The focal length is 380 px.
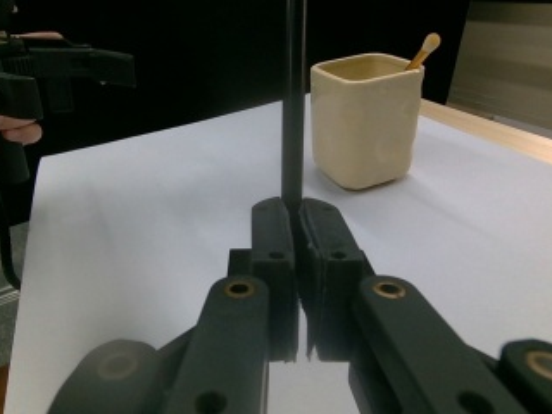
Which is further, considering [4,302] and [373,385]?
[4,302]

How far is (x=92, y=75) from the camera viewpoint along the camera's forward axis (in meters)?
0.28

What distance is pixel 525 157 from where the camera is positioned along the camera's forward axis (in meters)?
0.40

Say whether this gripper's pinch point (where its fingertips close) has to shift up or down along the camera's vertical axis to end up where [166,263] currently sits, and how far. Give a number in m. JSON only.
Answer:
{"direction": "down", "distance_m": 0.040}

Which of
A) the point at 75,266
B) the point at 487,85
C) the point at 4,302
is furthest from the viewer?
the point at 487,85

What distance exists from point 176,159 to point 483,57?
1498mm

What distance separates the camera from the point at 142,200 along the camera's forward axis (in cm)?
39.5

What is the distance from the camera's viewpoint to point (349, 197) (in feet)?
1.21

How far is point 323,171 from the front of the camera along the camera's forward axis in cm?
40.1

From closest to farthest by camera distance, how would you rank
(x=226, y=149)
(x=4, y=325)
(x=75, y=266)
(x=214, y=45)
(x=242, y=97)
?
(x=75, y=266) < (x=226, y=149) < (x=214, y=45) < (x=242, y=97) < (x=4, y=325)

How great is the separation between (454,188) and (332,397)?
24.5 centimetres

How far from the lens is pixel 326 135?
1.193 feet

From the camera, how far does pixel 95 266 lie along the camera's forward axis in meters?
0.31

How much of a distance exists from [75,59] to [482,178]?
378mm

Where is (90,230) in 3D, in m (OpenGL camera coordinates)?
(-0.181, -0.023, -0.356)

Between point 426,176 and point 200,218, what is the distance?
231mm

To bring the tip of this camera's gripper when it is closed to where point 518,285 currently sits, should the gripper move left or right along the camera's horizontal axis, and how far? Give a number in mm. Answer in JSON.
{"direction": "right", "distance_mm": 161}

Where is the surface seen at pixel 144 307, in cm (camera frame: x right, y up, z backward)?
(-9.6, -7.4, -26.8)

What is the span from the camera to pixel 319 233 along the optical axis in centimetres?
7.8

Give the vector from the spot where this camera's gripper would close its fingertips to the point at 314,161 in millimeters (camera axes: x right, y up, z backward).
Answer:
(38, 56, -296)

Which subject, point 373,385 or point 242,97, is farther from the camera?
point 242,97

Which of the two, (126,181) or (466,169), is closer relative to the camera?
(466,169)

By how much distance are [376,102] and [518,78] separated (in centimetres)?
142.8

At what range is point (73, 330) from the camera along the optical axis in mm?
255

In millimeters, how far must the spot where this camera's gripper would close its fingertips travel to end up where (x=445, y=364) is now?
68

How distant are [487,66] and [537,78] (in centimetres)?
19.5

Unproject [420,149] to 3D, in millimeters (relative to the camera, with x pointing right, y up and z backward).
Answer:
(165, 66, -438)
